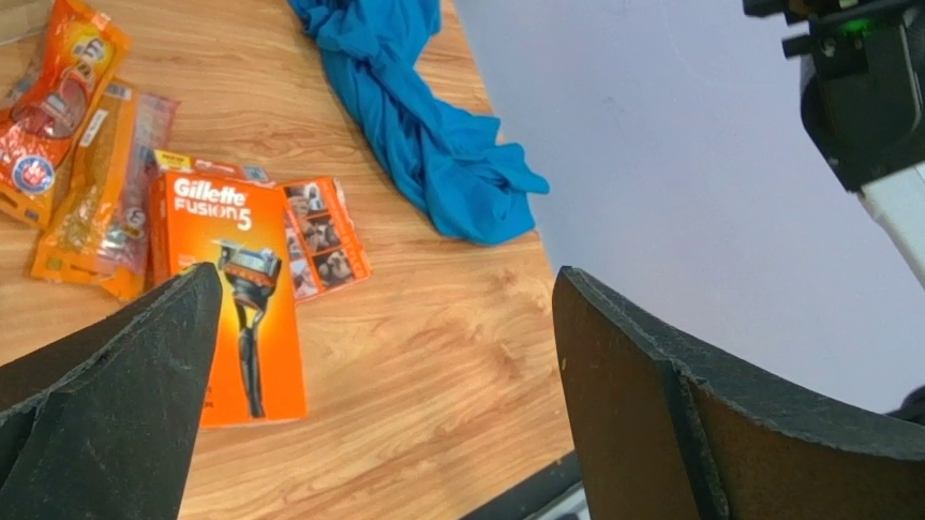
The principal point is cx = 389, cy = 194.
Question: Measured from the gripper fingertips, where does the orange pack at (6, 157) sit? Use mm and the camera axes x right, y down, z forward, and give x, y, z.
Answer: (-241, -43, 286)

